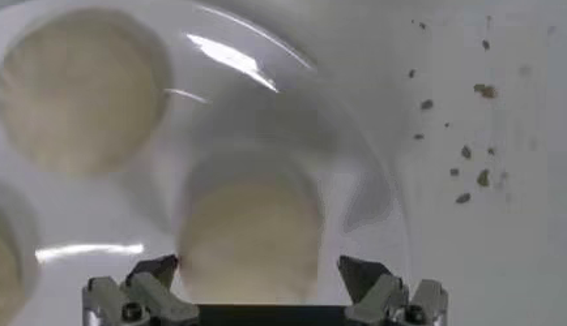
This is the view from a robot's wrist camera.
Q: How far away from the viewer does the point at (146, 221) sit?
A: 0.243m
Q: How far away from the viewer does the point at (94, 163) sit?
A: 0.234m
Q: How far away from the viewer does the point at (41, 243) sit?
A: 0.230m
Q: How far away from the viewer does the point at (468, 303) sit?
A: 0.287m
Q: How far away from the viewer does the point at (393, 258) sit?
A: 0.263m
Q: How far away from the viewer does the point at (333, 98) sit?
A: 0.253m
